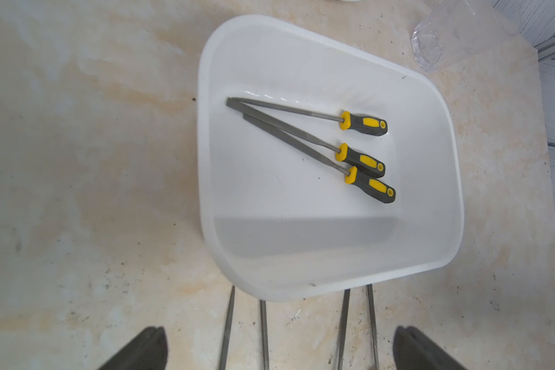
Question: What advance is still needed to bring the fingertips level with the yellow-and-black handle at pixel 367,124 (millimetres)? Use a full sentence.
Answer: The gripper's remaining advance to be level with the yellow-and-black handle at pixel 367,124 is 191 millimetres.

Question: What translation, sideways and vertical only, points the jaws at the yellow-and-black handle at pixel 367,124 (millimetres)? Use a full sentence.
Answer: The in-plane displacement between the gripper axis and the yellow-and-black handle at pixel 367,124 amounts to 102 millimetres to the right and 30 millimetres up.

